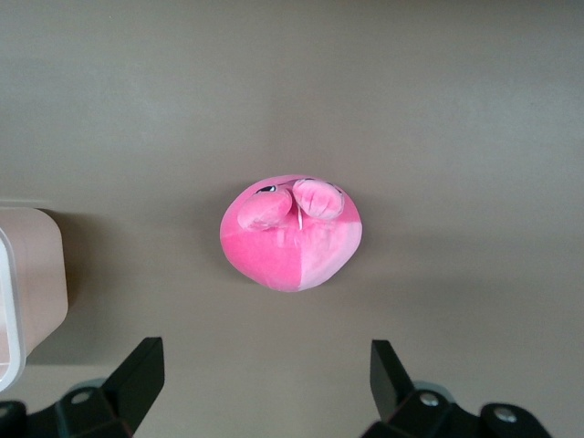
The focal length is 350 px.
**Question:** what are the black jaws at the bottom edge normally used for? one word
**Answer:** Grasping

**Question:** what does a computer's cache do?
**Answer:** It keeps frequently used data close at hand so it can be accessed faster.

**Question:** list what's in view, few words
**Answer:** pink plush, pale container, black gripper fingers

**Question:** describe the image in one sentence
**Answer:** A round pink plush with small eyes sits on a plain grey surface, with two black gripper fingers at the bottom and part of a pale container at the left edge.

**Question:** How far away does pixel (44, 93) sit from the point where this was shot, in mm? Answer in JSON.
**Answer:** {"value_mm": 498}

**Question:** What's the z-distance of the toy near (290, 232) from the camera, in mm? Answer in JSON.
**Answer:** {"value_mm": 387}

